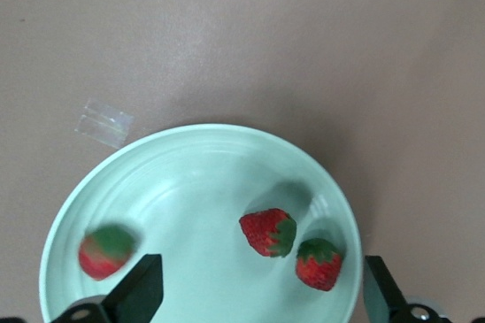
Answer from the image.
Q: Quick one: is the red strawberry at pixel (x=270, y=230) under 20 millimetres wide?
Options: No | Yes
A: No
Q: Could you work out the distance between the plate at pixel (x=181, y=186) and the red strawberry at pixel (x=270, y=230)?
Options: 115 millimetres | 38 millimetres | 66 millimetres | 22 millimetres
A: 66 millimetres
